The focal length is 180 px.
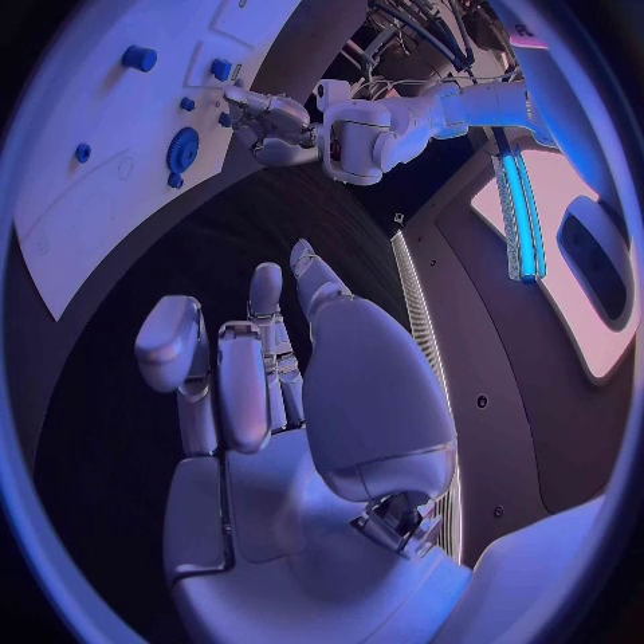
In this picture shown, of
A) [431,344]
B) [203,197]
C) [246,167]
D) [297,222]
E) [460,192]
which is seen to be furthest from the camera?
[460,192]

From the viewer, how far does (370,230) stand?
91.28 inches

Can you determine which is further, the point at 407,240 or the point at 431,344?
the point at 407,240

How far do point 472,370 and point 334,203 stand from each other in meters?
1.88

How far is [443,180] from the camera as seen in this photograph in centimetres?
216.3

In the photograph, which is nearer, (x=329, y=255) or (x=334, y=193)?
(x=329, y=255)

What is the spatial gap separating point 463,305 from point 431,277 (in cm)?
55.7

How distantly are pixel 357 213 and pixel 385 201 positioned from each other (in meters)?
0.61

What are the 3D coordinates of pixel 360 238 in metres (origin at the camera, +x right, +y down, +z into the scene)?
(0.484, -0.751, 1.907)

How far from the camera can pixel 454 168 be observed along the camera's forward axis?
6.623ft

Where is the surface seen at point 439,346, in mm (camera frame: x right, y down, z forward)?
(1133, 184, 1445)

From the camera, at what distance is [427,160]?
203.7cm

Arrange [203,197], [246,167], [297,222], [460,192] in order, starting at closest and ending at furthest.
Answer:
[203,197] < [246,167] < [297,222] < [460,192]

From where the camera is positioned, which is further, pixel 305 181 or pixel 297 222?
pixel 305 181

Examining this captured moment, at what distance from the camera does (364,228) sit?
2.16 meters

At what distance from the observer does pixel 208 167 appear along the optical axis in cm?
27.7

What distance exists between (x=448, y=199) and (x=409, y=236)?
30.93 inches

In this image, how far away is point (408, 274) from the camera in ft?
7.16

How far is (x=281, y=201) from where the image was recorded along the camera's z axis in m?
1.13

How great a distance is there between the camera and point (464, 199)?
1.74 m

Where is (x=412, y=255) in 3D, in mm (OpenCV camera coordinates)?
(1342, -747, 2270)

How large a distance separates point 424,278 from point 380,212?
114.6 cm

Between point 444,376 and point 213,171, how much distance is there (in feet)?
5.78
